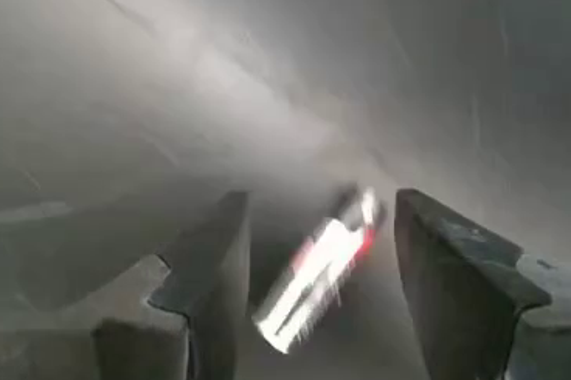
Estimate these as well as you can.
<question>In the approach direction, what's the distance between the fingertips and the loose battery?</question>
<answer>35 mm.</answer>
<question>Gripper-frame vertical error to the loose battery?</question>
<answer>Down by 38 mm.</answer>
